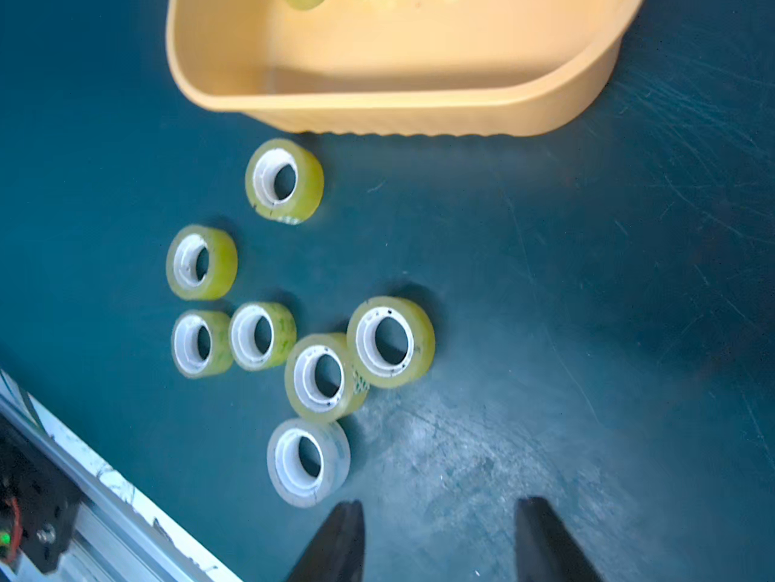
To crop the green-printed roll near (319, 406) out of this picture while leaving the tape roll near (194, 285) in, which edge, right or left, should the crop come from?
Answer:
Right
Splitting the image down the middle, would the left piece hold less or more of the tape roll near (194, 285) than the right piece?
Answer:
More
